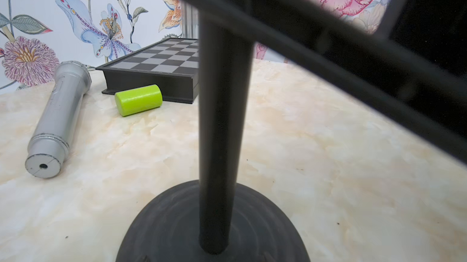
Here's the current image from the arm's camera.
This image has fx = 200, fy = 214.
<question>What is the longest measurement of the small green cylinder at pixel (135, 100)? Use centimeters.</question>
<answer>approximately 6.0 cm</answer>
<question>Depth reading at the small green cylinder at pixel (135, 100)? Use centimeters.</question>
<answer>approximately 26.8 cm</answer>
